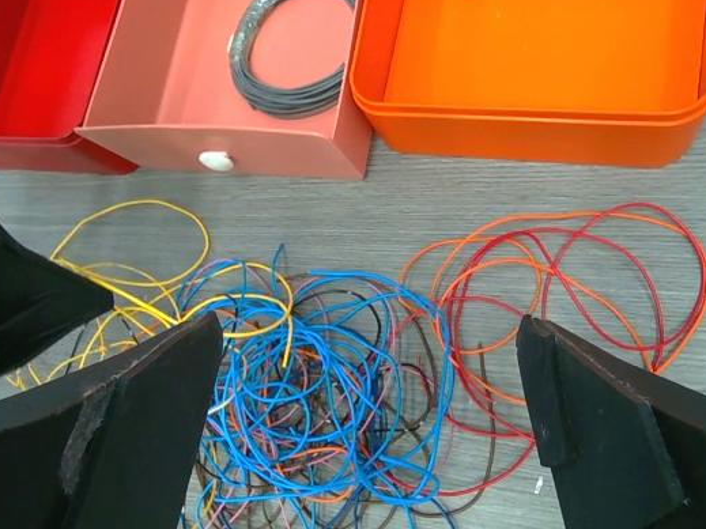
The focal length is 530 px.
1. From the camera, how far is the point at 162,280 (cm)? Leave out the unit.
38.2
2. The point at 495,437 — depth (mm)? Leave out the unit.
280
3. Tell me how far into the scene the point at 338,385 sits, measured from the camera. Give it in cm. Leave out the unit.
31.0
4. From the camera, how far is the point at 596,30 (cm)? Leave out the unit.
30.9
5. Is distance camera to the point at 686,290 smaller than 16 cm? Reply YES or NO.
NO
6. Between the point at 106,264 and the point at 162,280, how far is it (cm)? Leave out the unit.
5.5
